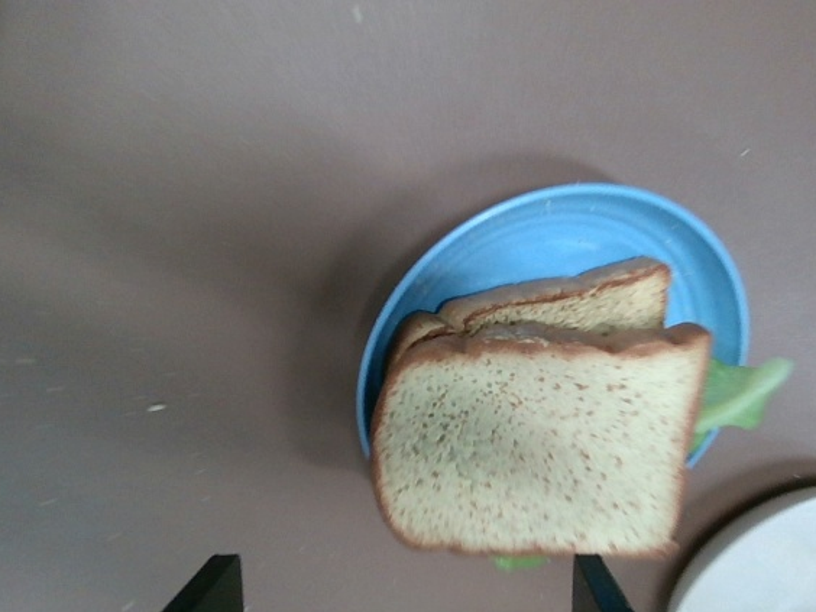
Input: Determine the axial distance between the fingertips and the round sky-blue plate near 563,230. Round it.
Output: About 0.09 m, forward only.
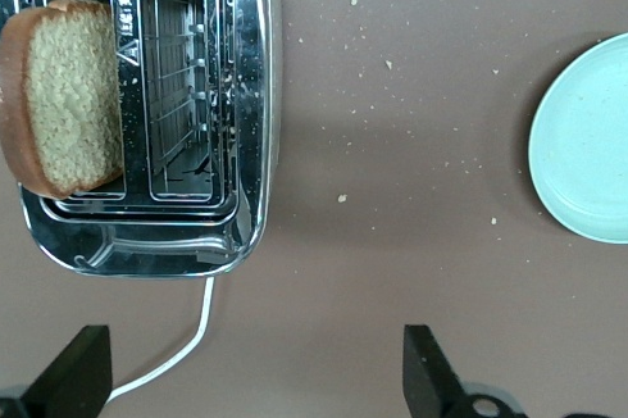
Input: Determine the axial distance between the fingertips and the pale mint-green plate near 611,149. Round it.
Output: About 0.30 m, forward only.
